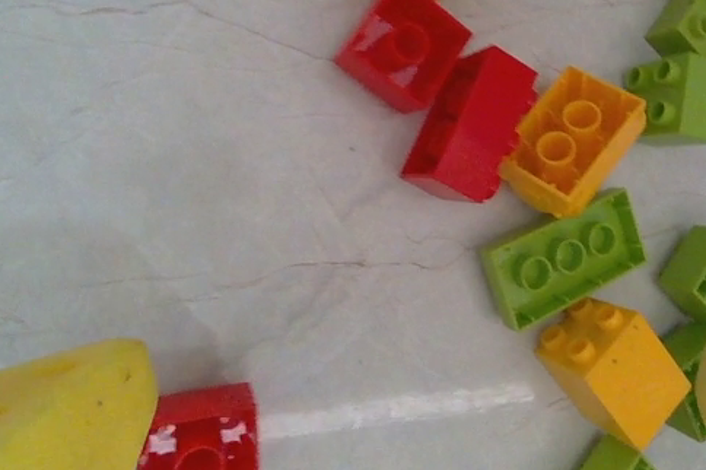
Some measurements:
Prompt: lateral offset of the red brick at (199,441) from the gripper fingers? Give it in cm.
Response: 6.1 left

Prompt: Determine, in the wrist camera frame, whether the TCP must shift up or down to point straight at the red brick at (199,441).
Response: down

Prompt: How far forward is the red brick at (199,441), measured from the fingertips along where the gripper points? Give it in cm. Digits only.
Response: 3.7

